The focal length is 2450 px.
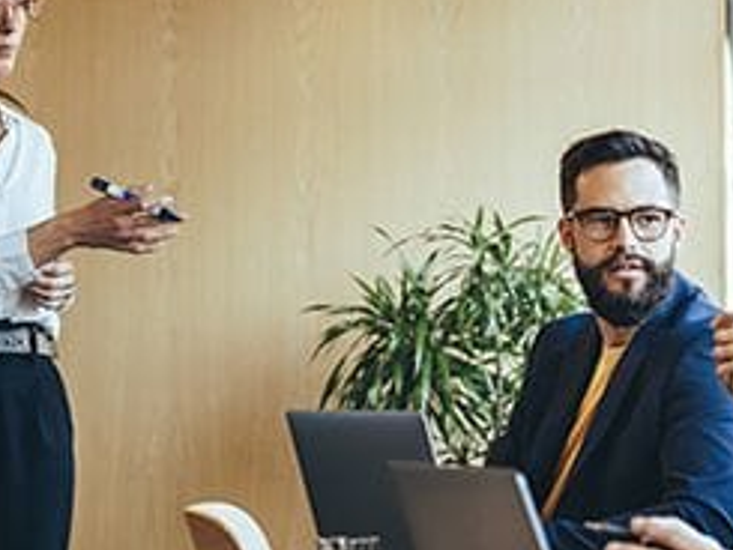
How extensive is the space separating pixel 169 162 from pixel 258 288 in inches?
17.1

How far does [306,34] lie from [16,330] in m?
3.46

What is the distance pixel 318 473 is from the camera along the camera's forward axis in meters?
3.75

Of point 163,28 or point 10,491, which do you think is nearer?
point 10,491

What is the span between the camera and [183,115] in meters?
6.85

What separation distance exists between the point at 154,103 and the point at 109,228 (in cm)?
340

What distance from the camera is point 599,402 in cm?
403

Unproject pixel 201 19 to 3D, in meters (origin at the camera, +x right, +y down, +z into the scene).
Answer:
(-0.46, -0.72, 6.87)

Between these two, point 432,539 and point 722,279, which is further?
point 722,279

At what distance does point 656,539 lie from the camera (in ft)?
7.67

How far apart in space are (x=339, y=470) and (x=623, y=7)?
3.44m

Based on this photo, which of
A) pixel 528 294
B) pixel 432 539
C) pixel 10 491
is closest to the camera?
pixel 432 539

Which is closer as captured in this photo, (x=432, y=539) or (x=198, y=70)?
(x=432, y=539)

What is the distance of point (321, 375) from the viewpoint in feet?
22.4

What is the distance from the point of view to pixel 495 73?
689cm

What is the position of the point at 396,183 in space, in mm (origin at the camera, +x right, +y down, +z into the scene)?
(84, -256, 6871)

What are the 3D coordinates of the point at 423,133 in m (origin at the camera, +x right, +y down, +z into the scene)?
(0.16, -0.40, 6.87)

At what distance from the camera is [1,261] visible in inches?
136

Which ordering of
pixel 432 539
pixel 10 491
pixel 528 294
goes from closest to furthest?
pixel 432 539
pixel 10 491
pixel 528 294

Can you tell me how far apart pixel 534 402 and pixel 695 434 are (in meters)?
0.59

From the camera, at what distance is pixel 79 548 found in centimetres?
681

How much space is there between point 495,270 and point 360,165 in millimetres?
637

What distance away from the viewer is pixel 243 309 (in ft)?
22.4
